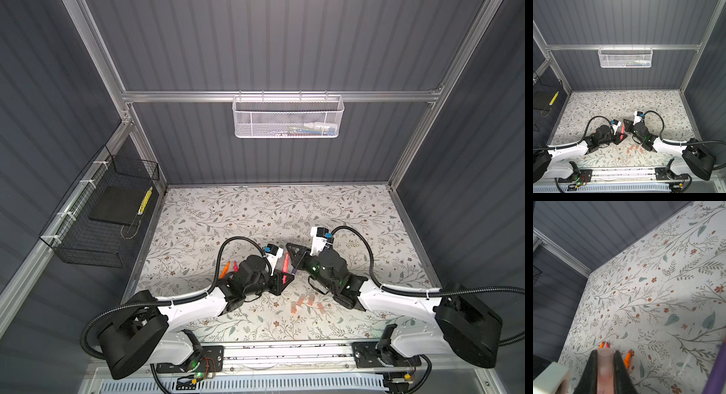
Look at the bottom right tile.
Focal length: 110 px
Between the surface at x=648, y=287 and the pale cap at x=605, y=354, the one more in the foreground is the pale cap at x=605, y=354.
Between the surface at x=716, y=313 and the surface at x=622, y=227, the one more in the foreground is the surface at x=716, y=313.
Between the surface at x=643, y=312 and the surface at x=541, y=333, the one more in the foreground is the surface at x=643, y=312.
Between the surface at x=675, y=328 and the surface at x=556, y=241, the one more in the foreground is the surface at x=675, y=328.
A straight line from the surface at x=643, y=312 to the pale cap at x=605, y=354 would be 23.9 cm long.
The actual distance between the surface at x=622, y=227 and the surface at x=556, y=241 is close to 43.1 cm.
